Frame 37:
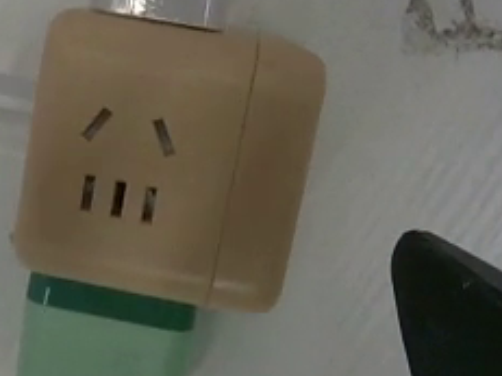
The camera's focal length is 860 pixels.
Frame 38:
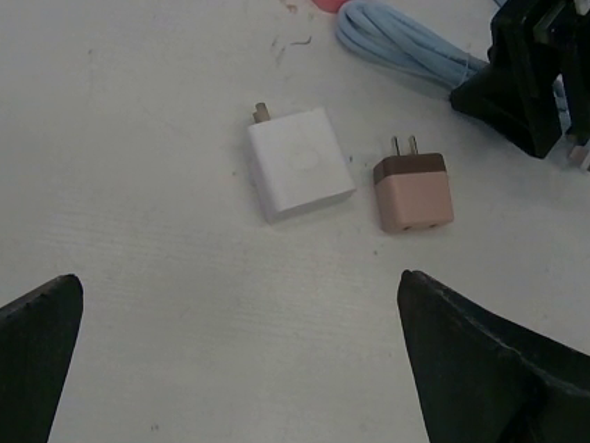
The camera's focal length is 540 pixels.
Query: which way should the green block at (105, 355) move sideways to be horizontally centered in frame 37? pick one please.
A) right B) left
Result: A
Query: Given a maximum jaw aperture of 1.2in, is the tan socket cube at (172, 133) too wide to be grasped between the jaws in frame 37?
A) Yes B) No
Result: A
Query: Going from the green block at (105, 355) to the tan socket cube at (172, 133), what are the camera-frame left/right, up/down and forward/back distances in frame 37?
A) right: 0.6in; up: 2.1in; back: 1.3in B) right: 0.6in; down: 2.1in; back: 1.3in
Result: A
